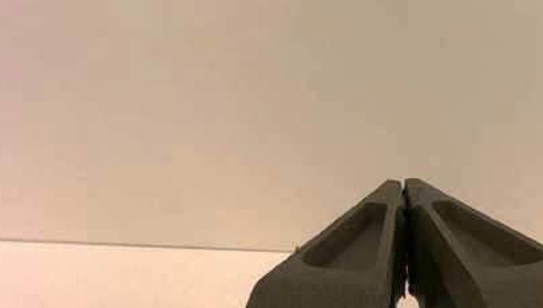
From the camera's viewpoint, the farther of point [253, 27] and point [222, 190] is point [222, 190].
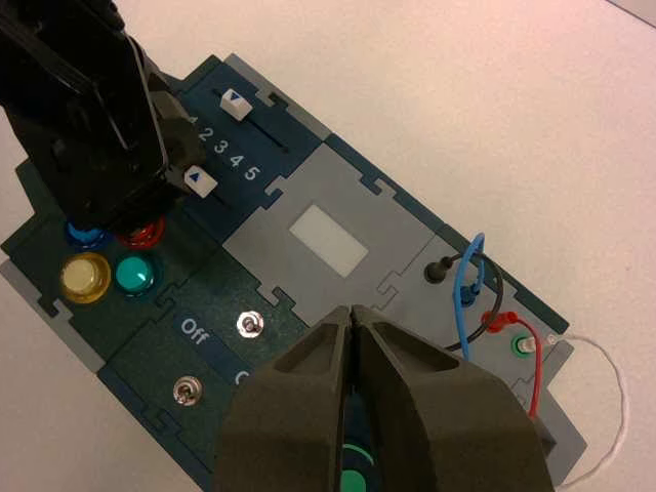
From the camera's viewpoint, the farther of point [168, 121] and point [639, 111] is point [639, 111].
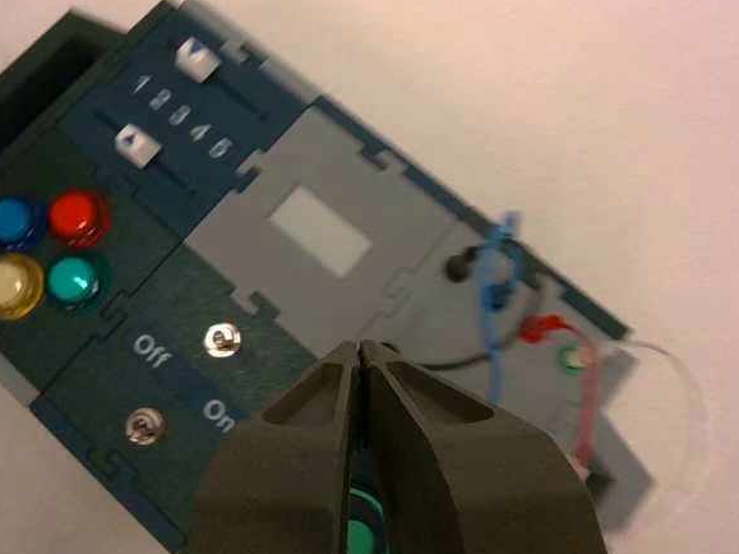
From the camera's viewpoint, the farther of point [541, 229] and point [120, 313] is point [541, 229].
